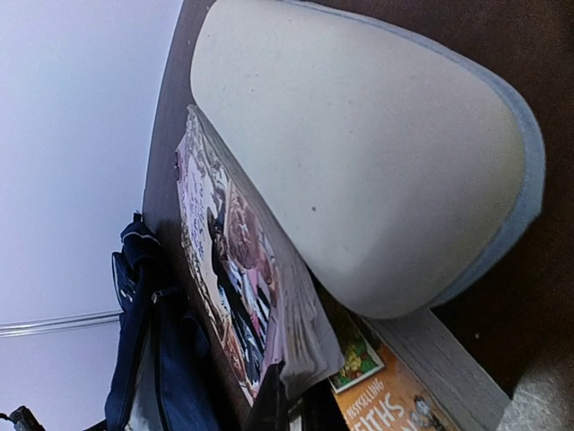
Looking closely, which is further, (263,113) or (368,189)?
(263,113)

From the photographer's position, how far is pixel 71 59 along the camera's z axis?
0.34 m

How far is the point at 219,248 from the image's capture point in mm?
162

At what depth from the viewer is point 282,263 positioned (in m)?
0.10

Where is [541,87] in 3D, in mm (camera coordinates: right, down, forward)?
(75, -38, 65)

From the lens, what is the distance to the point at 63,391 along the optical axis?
60.5cm

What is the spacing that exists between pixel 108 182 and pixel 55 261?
29.0cm

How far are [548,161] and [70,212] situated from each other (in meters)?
0.71

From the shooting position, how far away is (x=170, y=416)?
0.26 m

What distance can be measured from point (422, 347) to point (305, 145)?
73 millimetres

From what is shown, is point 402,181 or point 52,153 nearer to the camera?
point 402,181

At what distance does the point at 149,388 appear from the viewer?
26.2cm

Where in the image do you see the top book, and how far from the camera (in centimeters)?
(233, 269), 14.5 centimeters

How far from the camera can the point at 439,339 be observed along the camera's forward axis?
0.09 metres

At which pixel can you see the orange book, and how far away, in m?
(395, 394), 0.086 m

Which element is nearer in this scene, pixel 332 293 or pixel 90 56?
pixel 332 293

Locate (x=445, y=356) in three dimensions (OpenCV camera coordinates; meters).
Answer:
(0.051, 0.048, 0.085)

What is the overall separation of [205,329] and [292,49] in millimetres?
305

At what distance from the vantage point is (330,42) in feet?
0.25
